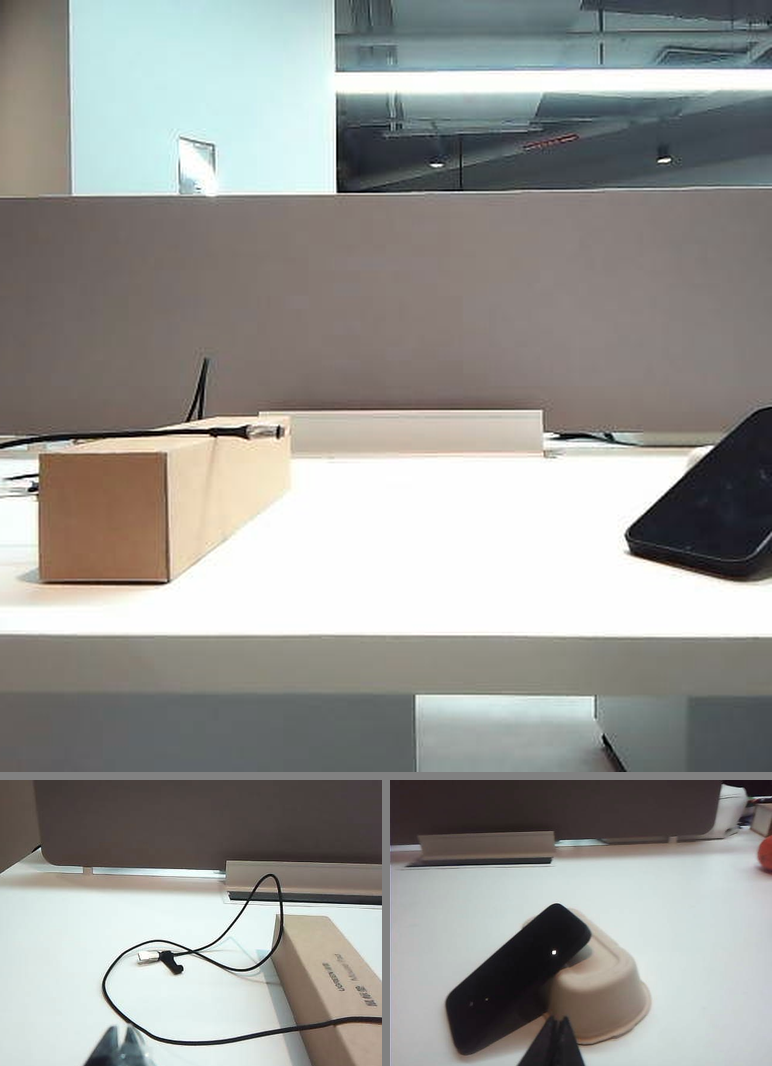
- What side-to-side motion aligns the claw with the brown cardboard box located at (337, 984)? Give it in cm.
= right: 17.4
